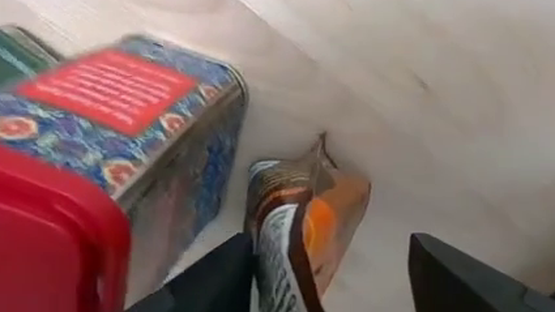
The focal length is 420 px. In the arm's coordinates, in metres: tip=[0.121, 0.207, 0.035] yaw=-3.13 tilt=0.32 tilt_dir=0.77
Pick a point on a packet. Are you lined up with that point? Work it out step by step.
Packet: pixel (307, 199)
Spot straight below the gripper: (331, 246)
Error right in the image ≈ -0.008 m
Error up in the image ≈ 0.011 m
Image right, in the arm's axes = (cos(yaw), sin(yaw)) = (cos(-3.13), sin(-3.13)) = (-1.000, -0.012)
Image up, in the arm's axes = (-sin(yaw), cos(yaw)) = (0.012, -1.000)
Move = error right × image right + error up × image up = -0.008 × (-1.000, -0.012) + 0.011 × (0.012, -1.000) = (0.008, -0.011) m
Target = tip + move = (0.121, 0.207) + (0.008, -0.011) = (0.129, 0.196) m
Distance to move = √(0.008² + (-0.011)²) = 0.014 m
Lined up (within 0.02 m)? 0.014 < 0.02, so yes
